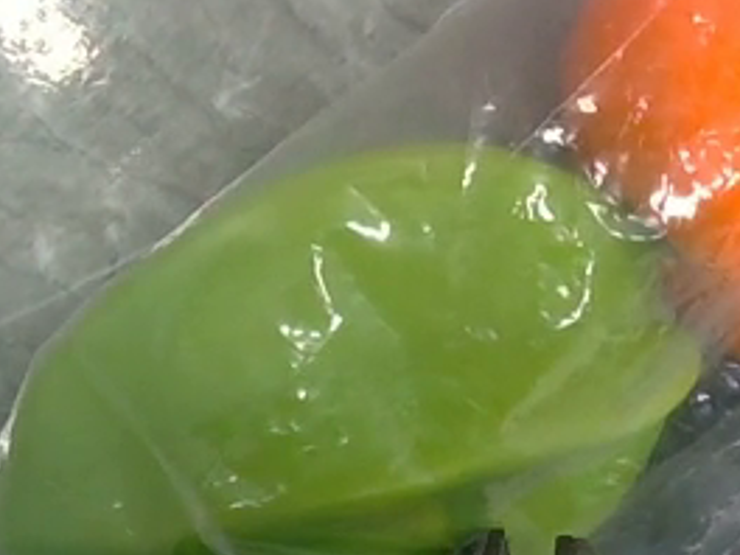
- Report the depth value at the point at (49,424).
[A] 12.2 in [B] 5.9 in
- [B] 5.9 in
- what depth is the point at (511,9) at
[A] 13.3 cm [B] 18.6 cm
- [B] 18.6 cm
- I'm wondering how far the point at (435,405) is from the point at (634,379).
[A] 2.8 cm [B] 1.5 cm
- [A] 2.8 cm
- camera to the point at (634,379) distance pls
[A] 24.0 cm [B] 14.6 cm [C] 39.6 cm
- [B] 14.6 cm
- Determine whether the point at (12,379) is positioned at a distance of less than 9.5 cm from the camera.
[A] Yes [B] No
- [B] No
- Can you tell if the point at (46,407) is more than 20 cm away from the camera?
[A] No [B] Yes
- [A] No
